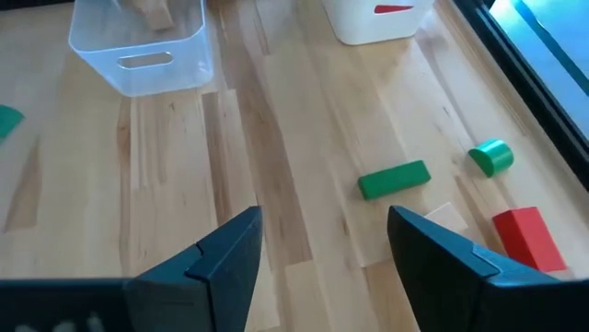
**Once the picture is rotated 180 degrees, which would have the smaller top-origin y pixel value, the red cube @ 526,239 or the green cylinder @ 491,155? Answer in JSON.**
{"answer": "the red cube"}

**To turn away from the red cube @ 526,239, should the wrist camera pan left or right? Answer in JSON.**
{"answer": "left"}

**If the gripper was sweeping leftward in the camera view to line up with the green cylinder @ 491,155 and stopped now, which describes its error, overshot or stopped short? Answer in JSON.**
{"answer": "overshot"}

